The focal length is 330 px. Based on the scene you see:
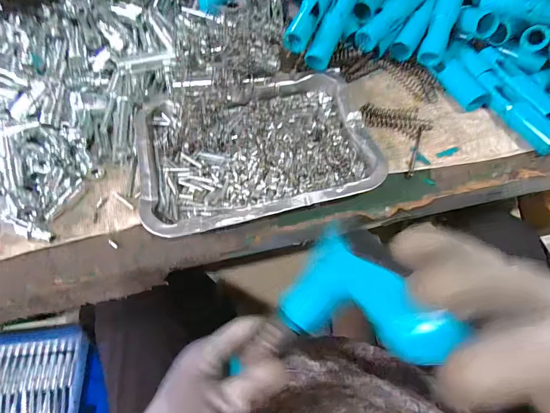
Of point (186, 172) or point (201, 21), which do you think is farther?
point (201, 21)

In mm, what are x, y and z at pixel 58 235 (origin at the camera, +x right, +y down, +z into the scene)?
(-220, 30, 339)

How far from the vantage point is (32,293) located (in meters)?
0.321

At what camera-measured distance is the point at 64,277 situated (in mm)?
325

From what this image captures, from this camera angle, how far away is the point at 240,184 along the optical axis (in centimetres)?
36.1

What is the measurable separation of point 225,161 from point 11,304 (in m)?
0.253

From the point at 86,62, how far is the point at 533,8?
0.536 metres

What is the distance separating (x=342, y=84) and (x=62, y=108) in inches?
12.91

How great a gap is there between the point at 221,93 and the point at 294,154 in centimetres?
11.8

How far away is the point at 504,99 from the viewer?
1.313 ft

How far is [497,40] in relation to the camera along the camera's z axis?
0.429 metres

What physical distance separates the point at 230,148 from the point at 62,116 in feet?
0.636

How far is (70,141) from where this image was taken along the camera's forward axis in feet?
1.214

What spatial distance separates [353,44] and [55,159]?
388 mm

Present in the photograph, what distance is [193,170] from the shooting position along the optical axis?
364 mm

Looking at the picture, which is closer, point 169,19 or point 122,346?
point 122,346

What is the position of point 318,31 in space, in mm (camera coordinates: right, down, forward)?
(54, -216, 413)

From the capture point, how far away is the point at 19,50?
1.274ft

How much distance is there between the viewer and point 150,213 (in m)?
0.324

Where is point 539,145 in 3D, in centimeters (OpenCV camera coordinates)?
(30.0, -6.9, 37.8)

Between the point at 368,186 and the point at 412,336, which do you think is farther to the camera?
the point at 368,186

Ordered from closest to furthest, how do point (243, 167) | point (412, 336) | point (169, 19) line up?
point (412, 336) → point (243, 167) → point (169, 19)

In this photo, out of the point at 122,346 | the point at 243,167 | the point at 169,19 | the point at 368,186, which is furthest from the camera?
the point at 169,19
